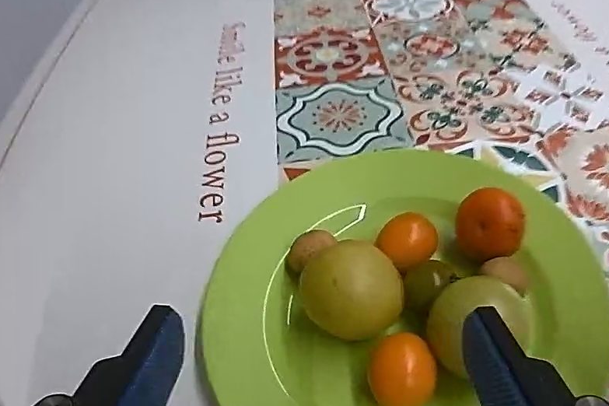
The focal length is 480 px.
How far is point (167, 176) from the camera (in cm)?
34.3
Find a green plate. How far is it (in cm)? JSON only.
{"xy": [291, 389], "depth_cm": 22.0}
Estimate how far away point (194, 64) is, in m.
0.446
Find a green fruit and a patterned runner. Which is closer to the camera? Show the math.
Green fruit: pixel (348, 287), depth ≈ 21.7 cm
Patterned runner: pixel (404, 41), depth ≈ 44.2 cm
Compare the depths: 21.7 < 44.2
Closer to the camera: green fruit
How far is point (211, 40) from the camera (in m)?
0.477
